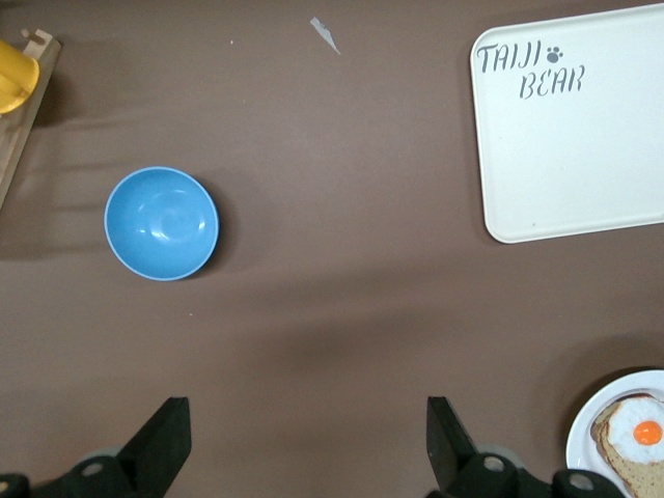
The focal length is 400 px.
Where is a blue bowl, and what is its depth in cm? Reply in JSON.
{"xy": [160, 217], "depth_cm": 51.1}
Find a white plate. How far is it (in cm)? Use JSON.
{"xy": [582, 455], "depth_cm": 55.0}
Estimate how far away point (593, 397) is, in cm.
53.2
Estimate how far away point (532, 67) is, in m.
0.496
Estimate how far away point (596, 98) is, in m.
0.500
